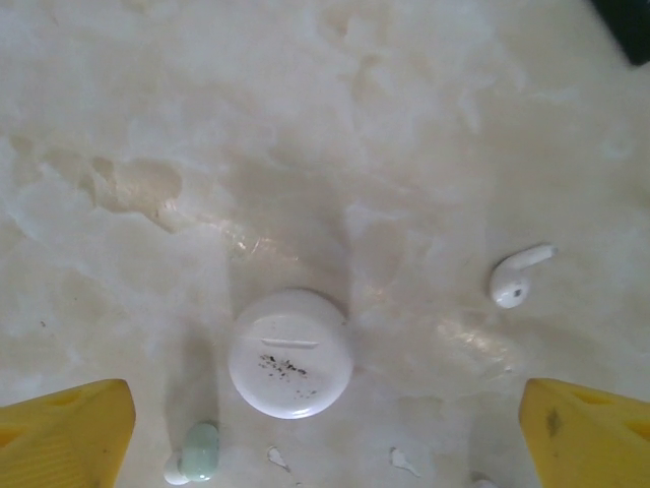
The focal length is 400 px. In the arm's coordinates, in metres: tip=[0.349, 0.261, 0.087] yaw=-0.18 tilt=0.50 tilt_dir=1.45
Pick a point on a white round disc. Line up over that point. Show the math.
White round disc: pixel (291, 353)
Going straight down, the gripper lands at: (331, 349)
Error right in the picture ≈ -0.014 m
Error up in the picture ≈ -0.002 m
Picture right, in the arm's axes = (cos(yaw), sin(yaw)) = (cos(-0.18), sin(-0.18)) = (0.984, -0.179)
Picture up, in the arm's axes = (-sin(yaw), cos(yaw)) = (0.179, 0.984)
Move = error right × picture right + error up × picture up = -0.014 × (0.984, -0.179) + (-0.002) × (0.179, 0.984) = (-0.014, 0.001) m
Target = tip + move = (0.349, 0.261) + (-0.014, 0.001) = (0.335, 0.262) m
Length of the move = √((-0.014)² + 0.001²) = 0.014 m
Already lined up (within 0.02 m)? 0.014 < 0.02, so yes
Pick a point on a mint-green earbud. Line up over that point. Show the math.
Mint-green earbud: pixel (200, 450)
Going straight down, the gripper lands at: (331, 349)
Error right in the picture ≈ -0.052 m
Error up in the picture ≈ -0.041 m
Picture right, in the arm's axes = (cos(yaw), sin(yaw)) = (cos(-0.18), sin(-0.18)) = (0.984, -0.179)
Picture up, in the arm's axes = (-sin(yaw), cos(yaw)) = (0.179, 0.984)
Move = error right × picture right + error up × picture up = -0.052 × (0.984, -0.179) + (-0.041) × (0.179, 0.984) = (-0.059, -0.031) m
Target = tip + move = (0.349, 0.261) + (-0.059, -0.031) = (0.290, 0.230) m
Length of the move = √((-0.059)² + (-0.031)²) = 0.067 m
Already lined up (within 0.02 m)? 0.067 ≥ 0.02, so no
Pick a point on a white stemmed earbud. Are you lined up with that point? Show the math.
White stemmed earbud: pixel (518, 277)
Going straight down, the gripper lands at: (331, 349)
Error right in the picture ≈ 0.076 m
Error up in the picture ≈ 0.026 m
Picture right, in the arm's axes = (cos(yaw), sin(yaw)) = (cos(-0.18), sin(-0.18)) = (0.984, -0.179)
Picture up, in the arm's axes = (-sin(yaw), cos(yaw)) = (0.179, 0.984)
Move = error right × picture right + error up × picture up = 0.076 × (0.984, -0.179) + 0.026 × (0.179, 0.984) = (0.079, 0.012) m
Target = tip + move = (0.349, 0.261) + (0.079, 0.012) = (0.428, 0.273) m
Length of the move = √(0.079² + 0.012²) = 0.080 m
Lined up (within 0.02 m)? 0.080 ≥ 0.02, so no
